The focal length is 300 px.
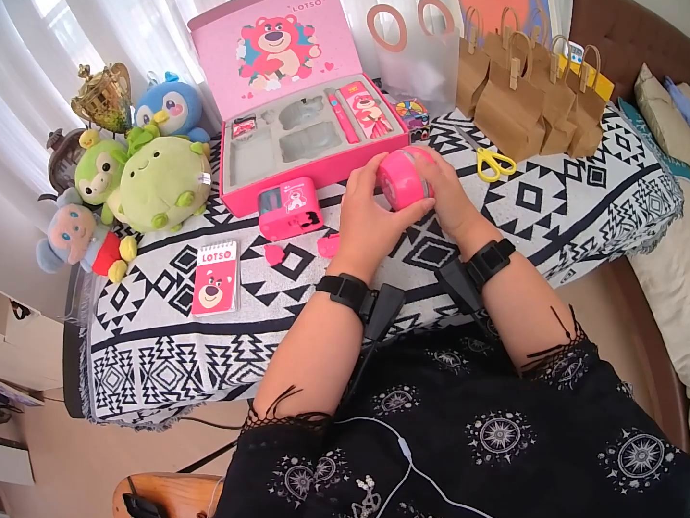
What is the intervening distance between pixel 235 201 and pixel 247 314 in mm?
185

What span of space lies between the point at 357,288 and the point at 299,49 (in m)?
0.501

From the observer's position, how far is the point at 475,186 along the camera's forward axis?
443 mm

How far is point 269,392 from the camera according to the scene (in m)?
0.296

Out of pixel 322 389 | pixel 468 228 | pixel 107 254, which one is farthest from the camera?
pixel 107 254

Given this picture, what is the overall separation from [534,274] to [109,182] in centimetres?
73.9

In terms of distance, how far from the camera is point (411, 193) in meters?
0.363

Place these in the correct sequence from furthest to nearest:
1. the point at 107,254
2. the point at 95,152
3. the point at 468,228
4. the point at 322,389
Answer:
1. the point at 107,254
2. the point at 95,152
3. the point at 468,228
4. the point at 322,389

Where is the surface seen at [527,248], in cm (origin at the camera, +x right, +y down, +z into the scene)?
(27.1, -1.5, 37.8)

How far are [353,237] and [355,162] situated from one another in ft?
0.478

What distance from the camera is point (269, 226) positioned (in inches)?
16.57

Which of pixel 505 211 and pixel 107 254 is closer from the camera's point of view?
pixel 505 211

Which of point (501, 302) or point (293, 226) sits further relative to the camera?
point (293, 226)

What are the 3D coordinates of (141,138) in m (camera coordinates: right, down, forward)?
(-0.388, -0.228, 0.428)

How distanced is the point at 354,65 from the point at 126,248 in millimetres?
620

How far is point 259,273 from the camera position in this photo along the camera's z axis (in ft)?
1.446

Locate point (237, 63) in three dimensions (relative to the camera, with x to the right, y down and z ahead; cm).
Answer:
(-22.5, -40.7, 48.8)

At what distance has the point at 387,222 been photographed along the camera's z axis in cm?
34.9

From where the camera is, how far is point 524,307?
29.6 centimetres

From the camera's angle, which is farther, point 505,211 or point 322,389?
point 505,211

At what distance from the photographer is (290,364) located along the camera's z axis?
1.012 ft

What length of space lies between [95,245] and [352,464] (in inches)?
24.32

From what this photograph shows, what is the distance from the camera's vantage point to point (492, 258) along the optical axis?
1.051 feet
